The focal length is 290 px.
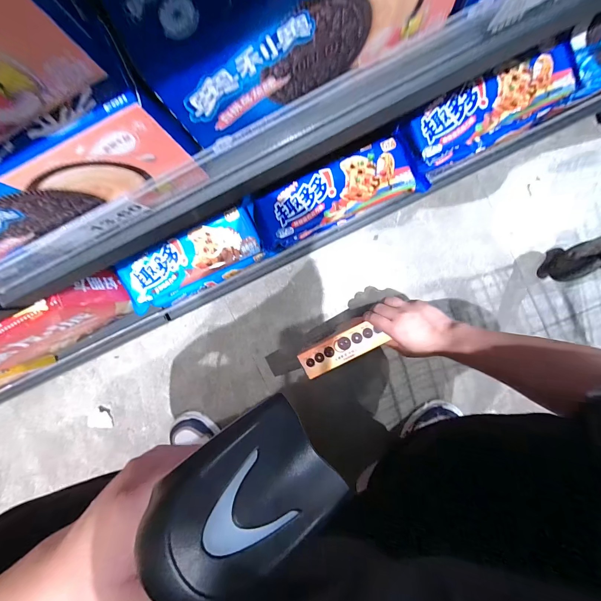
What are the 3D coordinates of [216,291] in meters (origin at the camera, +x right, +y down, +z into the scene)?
(-0.143, -0.016, 0.494)

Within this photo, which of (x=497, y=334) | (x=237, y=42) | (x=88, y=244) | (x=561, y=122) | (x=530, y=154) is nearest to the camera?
(x=237, y=42)

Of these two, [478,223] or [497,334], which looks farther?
[478,223]

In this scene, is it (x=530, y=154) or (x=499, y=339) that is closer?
(x=499, y=339)

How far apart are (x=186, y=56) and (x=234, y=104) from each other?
0.151 ft

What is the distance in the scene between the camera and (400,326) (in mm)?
465

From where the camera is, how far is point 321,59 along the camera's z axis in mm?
197

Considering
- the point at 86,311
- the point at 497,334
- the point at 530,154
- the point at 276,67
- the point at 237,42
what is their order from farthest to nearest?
the point at 530,154, the point at 497,334, the point at 86,311, the point at 276,67, the point at 237,42

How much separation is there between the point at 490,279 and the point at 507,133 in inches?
11.93

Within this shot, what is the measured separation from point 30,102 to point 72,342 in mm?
433

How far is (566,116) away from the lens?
451 millimetres

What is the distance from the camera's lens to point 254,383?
66.5 cm

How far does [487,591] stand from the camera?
0.179 metres

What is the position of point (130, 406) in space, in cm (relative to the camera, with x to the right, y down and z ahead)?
(-40.9, 25.4, 70.0)

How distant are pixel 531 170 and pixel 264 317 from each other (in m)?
0.631

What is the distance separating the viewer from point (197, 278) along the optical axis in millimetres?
421

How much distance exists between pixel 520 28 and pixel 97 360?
2.863 feet

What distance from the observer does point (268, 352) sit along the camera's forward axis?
657 millimetres

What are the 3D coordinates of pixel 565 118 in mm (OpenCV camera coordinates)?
(414, -285, 455)

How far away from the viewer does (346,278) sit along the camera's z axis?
0.637m

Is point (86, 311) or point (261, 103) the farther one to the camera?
point (86, 311)

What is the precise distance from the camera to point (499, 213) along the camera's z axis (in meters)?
0.606

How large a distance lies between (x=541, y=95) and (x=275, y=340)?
1.891ft
